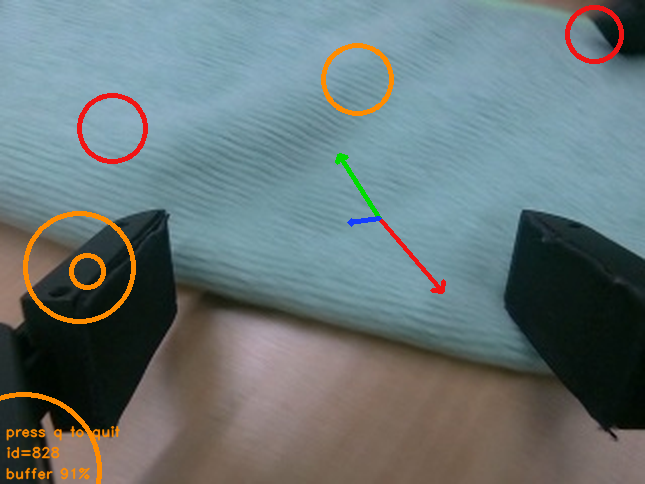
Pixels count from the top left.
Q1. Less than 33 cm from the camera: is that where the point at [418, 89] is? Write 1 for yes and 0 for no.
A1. 1

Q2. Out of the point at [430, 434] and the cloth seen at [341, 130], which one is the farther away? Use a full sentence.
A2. Of the point at [430, 434] and the cloth seen at [341, 130], the one with the larger depth is the cloth seen at [341, 130].

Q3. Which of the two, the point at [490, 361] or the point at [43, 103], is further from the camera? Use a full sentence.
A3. Comparing how far the point at [490, 361] and the point at [43, 103] are from the camera, the farther is the point at [43, 103].

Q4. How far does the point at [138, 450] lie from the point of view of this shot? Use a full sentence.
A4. The depth of the point at [138, 450] is 9.4 cm.

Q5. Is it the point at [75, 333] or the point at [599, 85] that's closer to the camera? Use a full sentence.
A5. Of the point at [599, 85] and the point at [75, 333], the one nearer the lens is the point at [75, 333].

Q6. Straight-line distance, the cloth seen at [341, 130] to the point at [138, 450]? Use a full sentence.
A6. Measured point to point, the cloth seen at [341, 130] and the point at [138, 450] are 9.7 cm apart.

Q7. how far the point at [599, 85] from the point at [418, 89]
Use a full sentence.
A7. The point at [599, 85] and the point at [418, 89] sit about 6.1 cm from each other.

